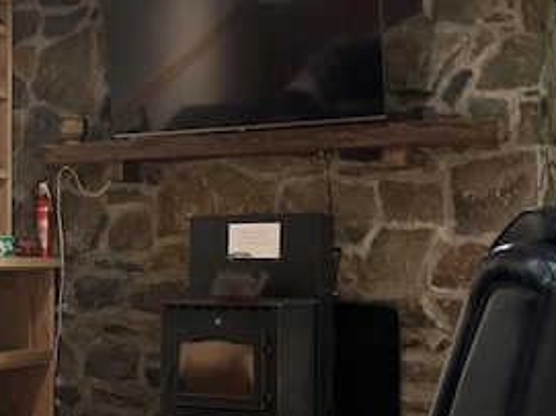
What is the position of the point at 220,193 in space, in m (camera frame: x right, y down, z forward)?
(-0.26, -0.06, 4.70)

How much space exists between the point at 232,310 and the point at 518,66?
149cm

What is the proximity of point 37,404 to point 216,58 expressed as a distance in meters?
1.81

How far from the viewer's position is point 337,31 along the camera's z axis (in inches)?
169

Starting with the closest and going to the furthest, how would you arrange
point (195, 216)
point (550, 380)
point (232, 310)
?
point (550, 380) → point (232, 310) → point (195, 216)

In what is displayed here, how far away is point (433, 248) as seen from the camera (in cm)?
436

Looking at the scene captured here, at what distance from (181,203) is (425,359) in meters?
1.28

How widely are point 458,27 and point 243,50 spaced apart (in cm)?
86

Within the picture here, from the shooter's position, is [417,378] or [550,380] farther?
[417,378]

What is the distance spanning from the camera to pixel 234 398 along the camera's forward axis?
384 cm

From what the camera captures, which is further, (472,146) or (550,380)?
(472,146)

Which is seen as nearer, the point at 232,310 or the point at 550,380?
the point at 550,380

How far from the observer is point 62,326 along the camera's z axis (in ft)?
16.1

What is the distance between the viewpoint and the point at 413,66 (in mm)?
4438

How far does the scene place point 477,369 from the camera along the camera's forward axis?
1452 mm

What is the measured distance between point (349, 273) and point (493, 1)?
1207 mm

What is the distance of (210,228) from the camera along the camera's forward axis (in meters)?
4.45

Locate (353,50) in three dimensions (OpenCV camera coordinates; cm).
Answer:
(29, -61, 428)

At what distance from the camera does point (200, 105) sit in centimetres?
456

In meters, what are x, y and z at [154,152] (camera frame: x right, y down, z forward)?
(-0.54, -0.24, 4.64)

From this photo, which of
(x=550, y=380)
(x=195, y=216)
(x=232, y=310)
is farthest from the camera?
(x=195, y=216)

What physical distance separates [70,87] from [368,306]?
5.74 ft

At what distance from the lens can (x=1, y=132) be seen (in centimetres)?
500
